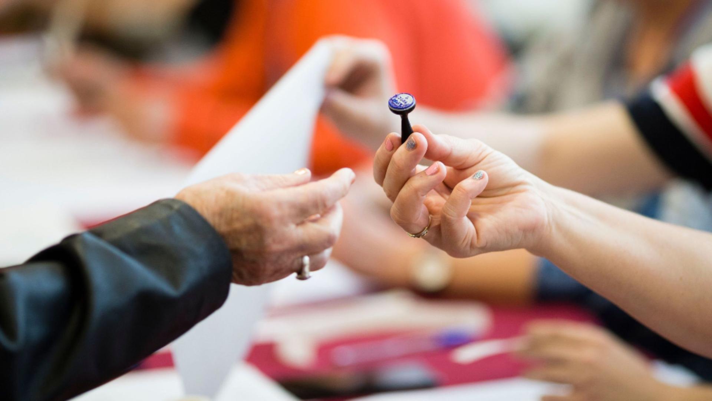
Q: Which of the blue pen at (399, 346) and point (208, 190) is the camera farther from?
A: The blue pen at (399, 346).
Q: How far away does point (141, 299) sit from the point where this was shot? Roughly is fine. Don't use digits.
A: Sixty-two centimetres.
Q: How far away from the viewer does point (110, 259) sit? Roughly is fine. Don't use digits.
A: Sixty-two centimetres.
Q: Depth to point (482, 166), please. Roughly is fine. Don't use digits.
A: Sixty-five centimetres.
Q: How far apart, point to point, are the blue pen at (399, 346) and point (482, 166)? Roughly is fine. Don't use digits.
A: Thirty centimetres.
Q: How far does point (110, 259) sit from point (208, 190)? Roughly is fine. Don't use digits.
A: Eight centimetres.
